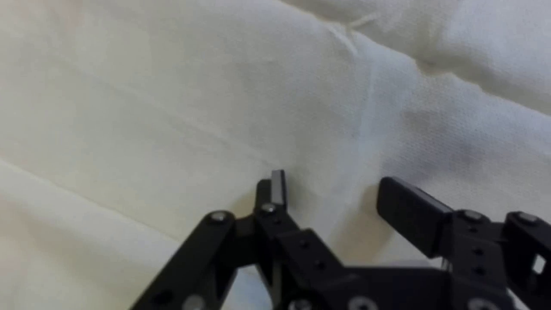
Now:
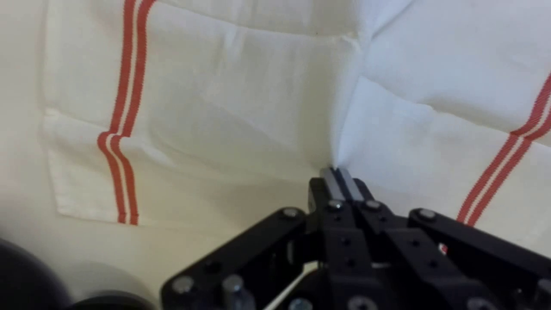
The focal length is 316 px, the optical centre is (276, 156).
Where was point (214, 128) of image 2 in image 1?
hidden
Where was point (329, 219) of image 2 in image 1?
on the gripper
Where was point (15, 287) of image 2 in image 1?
out of view
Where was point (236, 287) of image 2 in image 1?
on the gripper
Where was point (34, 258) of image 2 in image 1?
out of view
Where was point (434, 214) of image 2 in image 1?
on the gripper
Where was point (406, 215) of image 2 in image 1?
on the gripper
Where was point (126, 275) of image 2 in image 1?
out of view
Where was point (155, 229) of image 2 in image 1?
out of view
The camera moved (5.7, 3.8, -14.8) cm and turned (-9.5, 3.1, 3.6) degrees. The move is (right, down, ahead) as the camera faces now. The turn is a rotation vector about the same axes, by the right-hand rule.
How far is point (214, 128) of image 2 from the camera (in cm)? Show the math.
In image 1: hidden, so can't triangulate
Depth: about 31.6 cm
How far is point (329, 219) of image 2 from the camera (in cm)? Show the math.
In image 1: it moves with the camera, so can't triangulate
Depth: about 11.9 cm
